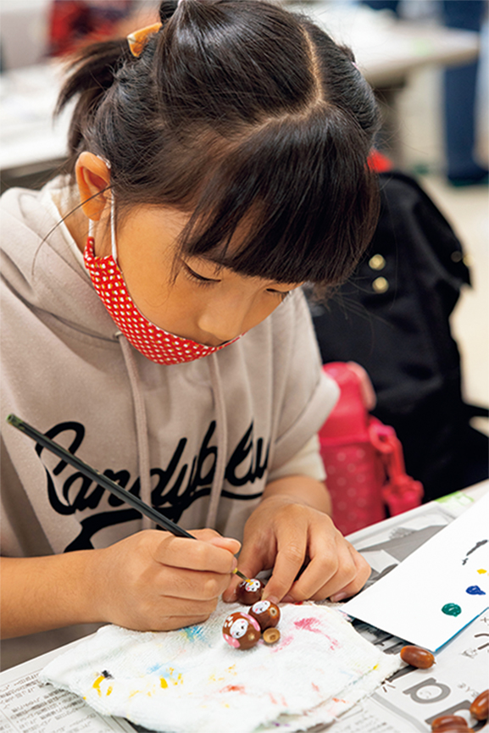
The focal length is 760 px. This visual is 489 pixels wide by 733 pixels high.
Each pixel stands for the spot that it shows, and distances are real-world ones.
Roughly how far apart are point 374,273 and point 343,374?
0.27m

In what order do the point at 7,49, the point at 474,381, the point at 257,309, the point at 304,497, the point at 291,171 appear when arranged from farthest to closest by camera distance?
the point at 7,49
the point at 474,381
the point at 304,497
the point at 257,309
the point at 291,171

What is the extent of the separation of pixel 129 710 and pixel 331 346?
964 millimetres

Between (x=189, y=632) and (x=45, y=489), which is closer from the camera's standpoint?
(x=189, y=632)

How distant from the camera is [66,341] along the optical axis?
0.83m

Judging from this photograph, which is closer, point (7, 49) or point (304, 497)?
point (304, 497)

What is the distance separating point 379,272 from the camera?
142cm

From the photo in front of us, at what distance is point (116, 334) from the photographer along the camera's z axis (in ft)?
2.72

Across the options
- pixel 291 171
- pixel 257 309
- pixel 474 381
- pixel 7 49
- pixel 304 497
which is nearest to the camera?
pixel 291 171

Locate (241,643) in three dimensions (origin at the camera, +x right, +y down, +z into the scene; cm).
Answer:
(0, 22, 60)

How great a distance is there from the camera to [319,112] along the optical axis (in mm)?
620

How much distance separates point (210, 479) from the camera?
0.95 m

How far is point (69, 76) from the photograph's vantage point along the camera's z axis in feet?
2.69

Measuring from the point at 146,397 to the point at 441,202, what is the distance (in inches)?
116

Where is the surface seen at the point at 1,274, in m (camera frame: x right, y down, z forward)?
(-0.26, -0.10, 0.80)

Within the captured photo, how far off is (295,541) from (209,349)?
21 centimetres

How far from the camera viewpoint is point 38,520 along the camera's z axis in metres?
0.84

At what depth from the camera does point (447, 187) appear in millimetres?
3715

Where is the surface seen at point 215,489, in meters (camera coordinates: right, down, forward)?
(-0.04, 0.15, 0.93)

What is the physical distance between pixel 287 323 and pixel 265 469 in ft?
0.62

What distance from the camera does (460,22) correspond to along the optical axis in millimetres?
3615

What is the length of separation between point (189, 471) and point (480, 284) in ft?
7.11
